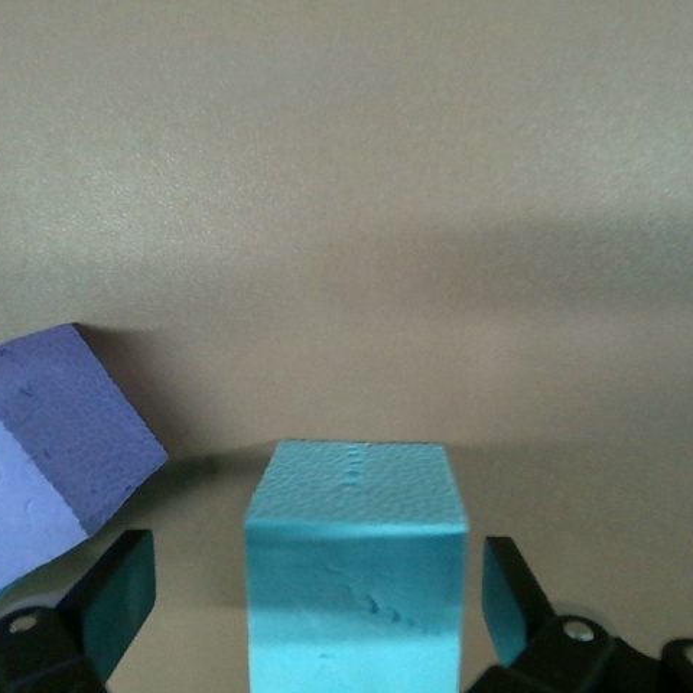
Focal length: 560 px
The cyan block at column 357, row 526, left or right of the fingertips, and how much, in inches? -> right 0.4 in
